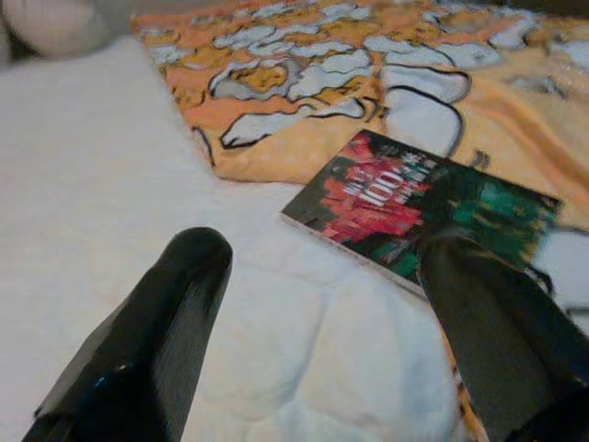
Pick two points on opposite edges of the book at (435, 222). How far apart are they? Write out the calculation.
Actual span ≈ 19.8 cm
Opposite edges: (314, 178), (531, 258)
Span in pixels = √((531 − 314)² + (258 − 178)²) = 231 px
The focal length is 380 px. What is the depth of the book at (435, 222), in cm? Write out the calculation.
Depth = focal length × actual span ÷ span in pixels = 380 × 19.8 ÷ 231 = 32.6 cm
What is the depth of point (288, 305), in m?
0.29
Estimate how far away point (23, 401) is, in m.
0.25
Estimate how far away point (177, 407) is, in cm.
7.3
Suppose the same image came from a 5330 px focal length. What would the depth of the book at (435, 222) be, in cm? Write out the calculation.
Depth = focal length × actual span ÷ span in pixels = 5330 × 19.8 ÷ 231 = 456.9 cm
